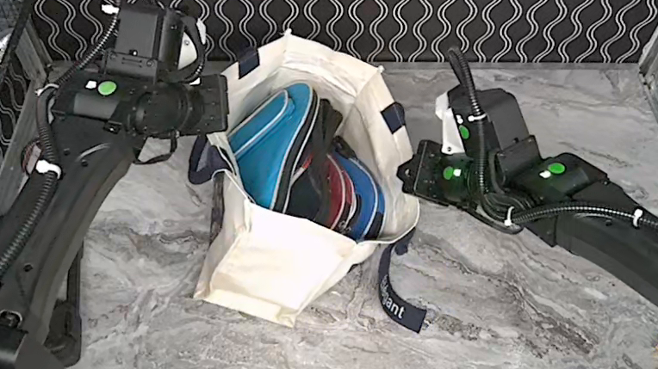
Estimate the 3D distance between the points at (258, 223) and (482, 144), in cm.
26.6
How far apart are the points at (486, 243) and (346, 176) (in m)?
0.263
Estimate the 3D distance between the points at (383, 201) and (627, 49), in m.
0.671
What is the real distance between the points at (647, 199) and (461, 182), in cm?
50.4
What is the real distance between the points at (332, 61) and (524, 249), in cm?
41.8
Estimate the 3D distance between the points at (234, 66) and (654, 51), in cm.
84.8
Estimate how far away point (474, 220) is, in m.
0.697
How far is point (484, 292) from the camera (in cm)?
94.6
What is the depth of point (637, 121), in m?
1.155
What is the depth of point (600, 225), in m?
0.550
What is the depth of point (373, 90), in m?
0.898
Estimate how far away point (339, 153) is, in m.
1.003
